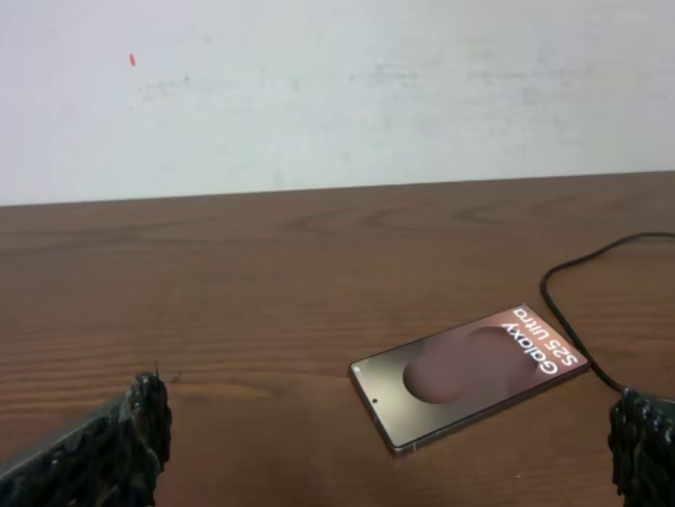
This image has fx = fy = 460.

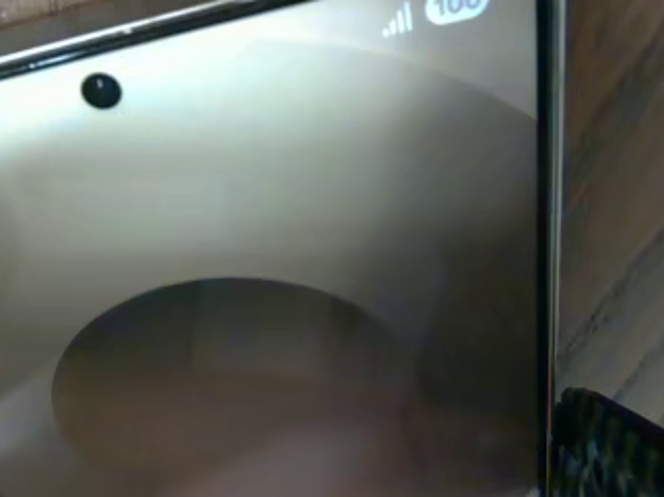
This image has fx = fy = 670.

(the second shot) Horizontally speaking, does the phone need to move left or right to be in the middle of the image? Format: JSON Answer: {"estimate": "right"}
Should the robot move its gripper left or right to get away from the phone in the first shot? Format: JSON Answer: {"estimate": "left"}
